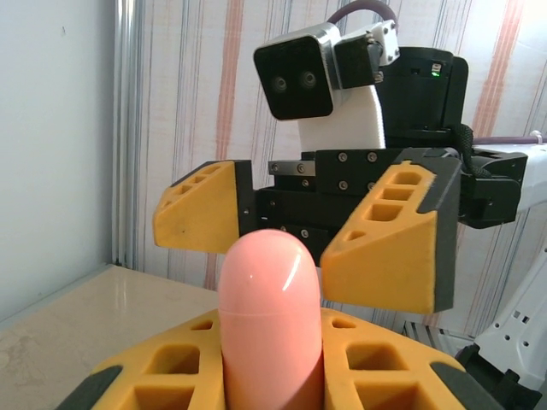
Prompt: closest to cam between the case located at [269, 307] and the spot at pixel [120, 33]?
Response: case located at [269, 307]

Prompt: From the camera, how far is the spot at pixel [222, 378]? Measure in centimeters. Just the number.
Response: 6.4

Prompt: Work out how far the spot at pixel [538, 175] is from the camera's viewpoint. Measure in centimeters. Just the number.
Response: 28.8

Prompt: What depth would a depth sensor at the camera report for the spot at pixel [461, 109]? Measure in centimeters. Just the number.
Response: 24.8

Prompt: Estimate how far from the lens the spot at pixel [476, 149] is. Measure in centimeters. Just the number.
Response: 30.9

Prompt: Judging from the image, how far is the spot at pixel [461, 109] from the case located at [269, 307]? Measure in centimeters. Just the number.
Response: 25.3

